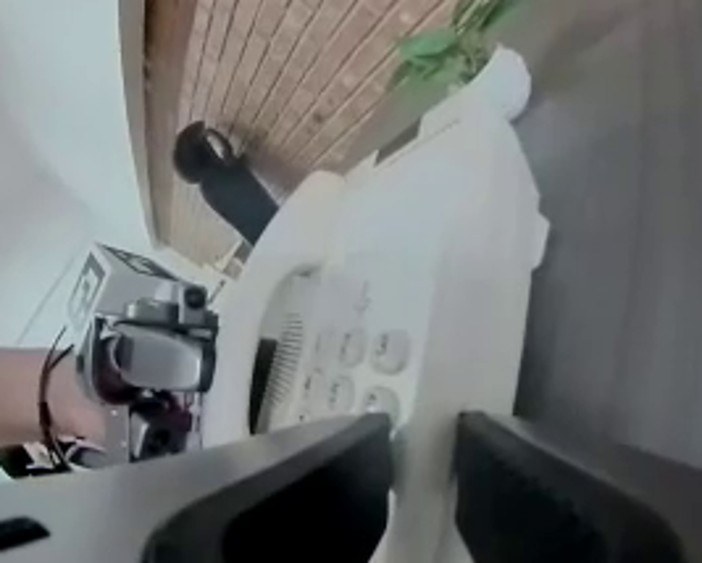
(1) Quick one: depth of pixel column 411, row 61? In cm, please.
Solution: 24.2 cm, roughly.
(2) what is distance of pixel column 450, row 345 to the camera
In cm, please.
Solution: Around 11.4 cm.
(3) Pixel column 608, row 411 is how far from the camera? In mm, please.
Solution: 106 mm, roughly.
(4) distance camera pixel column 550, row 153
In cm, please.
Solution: Estimated at 19.6 cm.
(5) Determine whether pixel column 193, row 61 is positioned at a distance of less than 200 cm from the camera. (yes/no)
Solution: Yes.
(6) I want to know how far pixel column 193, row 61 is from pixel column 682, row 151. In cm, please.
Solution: About 131.7 cm, straight-line.
